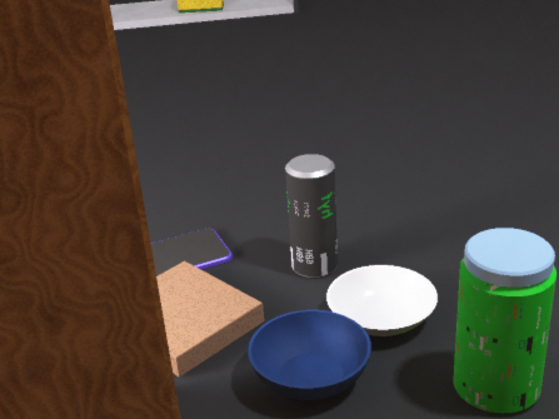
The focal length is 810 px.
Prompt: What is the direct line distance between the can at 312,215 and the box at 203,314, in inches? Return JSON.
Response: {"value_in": 6.2}

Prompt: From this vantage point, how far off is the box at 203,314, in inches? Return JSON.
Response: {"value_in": 32.8}

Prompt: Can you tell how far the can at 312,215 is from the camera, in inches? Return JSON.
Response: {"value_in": 34.5}

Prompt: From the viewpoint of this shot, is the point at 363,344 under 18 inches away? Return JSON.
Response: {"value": false}

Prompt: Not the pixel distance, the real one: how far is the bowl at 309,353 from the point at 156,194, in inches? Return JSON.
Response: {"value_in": 16.3}

